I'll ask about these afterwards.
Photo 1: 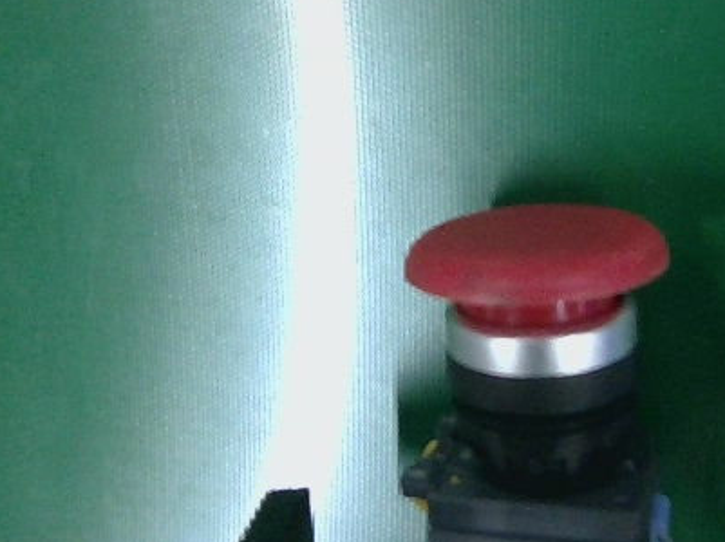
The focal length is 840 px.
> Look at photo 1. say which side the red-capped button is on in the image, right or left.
Right.
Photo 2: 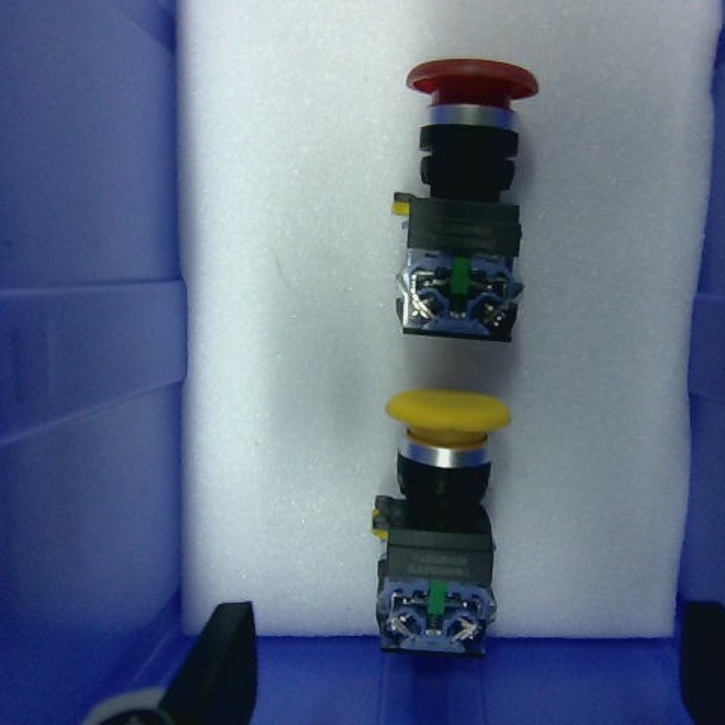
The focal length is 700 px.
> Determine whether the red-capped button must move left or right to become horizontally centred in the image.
Left.
